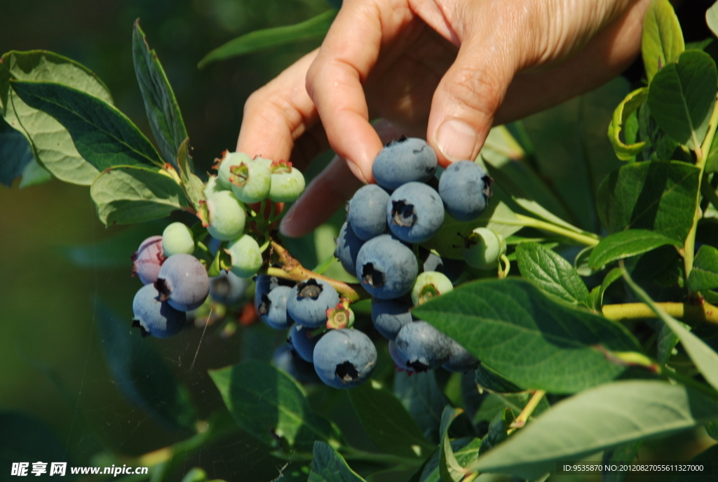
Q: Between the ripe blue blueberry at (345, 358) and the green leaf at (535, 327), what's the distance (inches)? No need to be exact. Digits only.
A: 2
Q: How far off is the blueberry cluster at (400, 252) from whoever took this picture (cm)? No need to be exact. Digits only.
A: 19
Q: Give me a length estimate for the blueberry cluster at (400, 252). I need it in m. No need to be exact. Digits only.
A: 0.06
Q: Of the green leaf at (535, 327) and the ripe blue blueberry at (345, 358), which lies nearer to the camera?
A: green leaf
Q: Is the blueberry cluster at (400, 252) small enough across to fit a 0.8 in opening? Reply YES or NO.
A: NO
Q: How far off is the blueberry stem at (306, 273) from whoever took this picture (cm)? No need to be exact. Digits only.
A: 22
